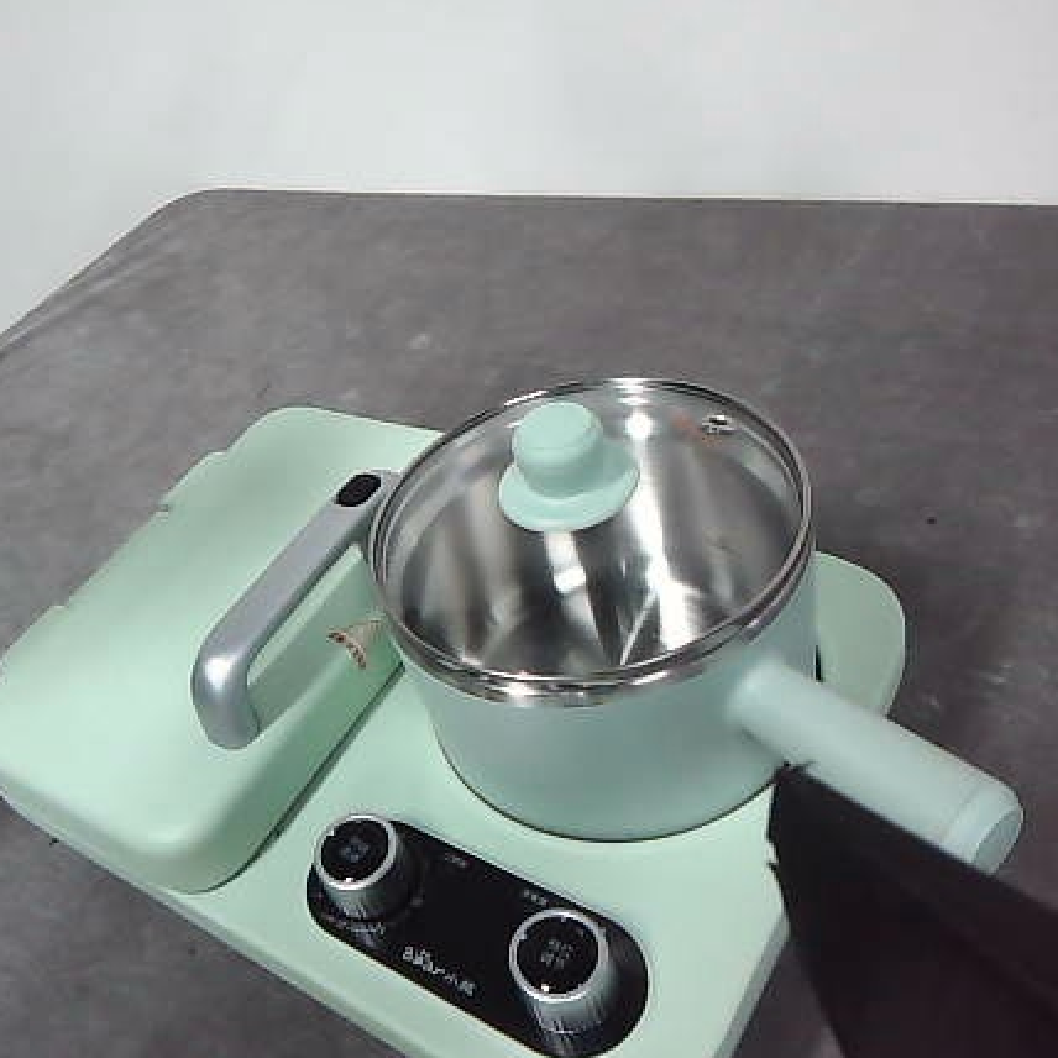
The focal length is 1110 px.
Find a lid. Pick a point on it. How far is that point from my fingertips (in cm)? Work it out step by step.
Where the fingertips would meet: pixel (374, 810), depth ≈ 12.3 cm
Lid: pixel (596, 532), depth ≈ 38.6 cm
Ahead = object depth − fingertip depth = 38.6 − 12.3 = 26.3 cm
Right of the fingertips ≈ 7.9 cm
Down from the fingertips ≈ -3.3 cm
Distance = √(ahead² + right² + down²) = √(26.3² + 7.9² + (-3.3)²) = 27.7 cm
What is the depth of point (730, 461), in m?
0.40
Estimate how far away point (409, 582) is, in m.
0.42
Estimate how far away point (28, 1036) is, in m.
0.48
